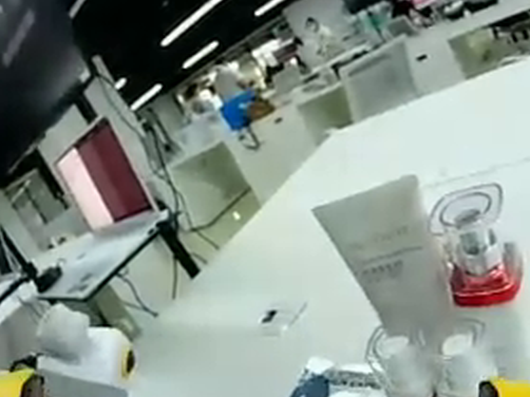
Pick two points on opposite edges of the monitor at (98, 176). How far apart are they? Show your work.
True size ≈ 21.7 cm
Opposite edges: (79, 139), (122, 220)
Size in the image = √((122 - 79)² + (220 - 139)²) = 92 px
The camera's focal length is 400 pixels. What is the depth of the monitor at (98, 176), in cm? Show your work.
Distance from the camera = focal length · true size / size in the image = 400 · 21.7 / 92 = 94.3 cm
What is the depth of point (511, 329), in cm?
16.3
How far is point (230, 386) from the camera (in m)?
0.416
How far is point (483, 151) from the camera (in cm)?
56.9
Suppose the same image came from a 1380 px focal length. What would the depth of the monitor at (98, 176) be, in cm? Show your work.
Distance from the camera = focal length · true size / size in the image = 1380 · 21.7 / 92 = 325.5 cm
